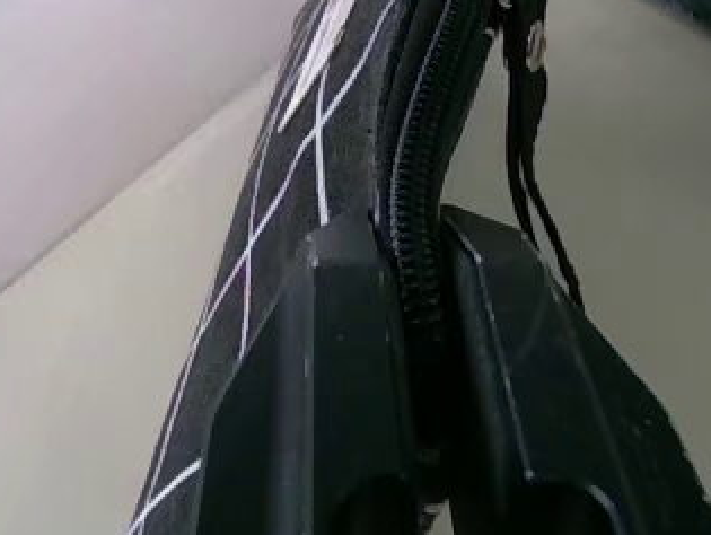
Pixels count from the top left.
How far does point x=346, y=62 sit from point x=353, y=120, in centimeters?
2.0 cm
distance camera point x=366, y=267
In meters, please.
0.079 m
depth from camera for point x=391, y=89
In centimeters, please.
10.2 cm
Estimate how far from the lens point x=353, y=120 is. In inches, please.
4.3 in
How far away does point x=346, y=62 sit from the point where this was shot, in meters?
0.125 m
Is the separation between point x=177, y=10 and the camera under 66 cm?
yes
